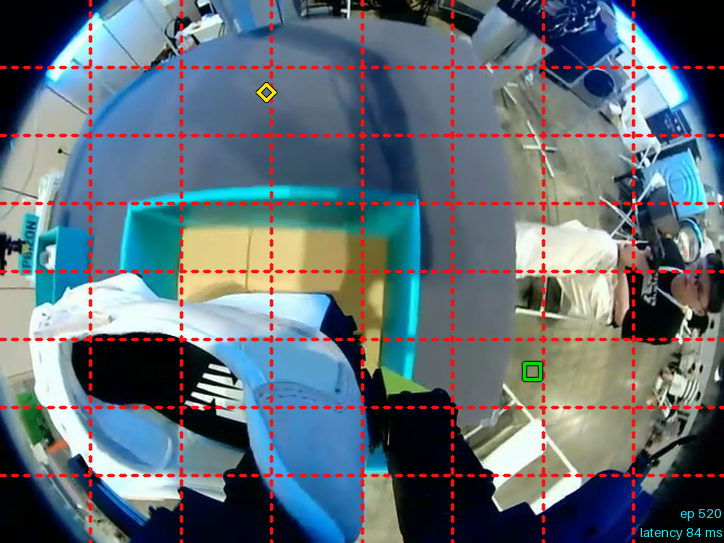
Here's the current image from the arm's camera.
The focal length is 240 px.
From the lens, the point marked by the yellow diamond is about 0.350 metres away.
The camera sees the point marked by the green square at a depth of 1.175 metres.
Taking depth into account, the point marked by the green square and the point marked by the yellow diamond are 1.842 metres apart.
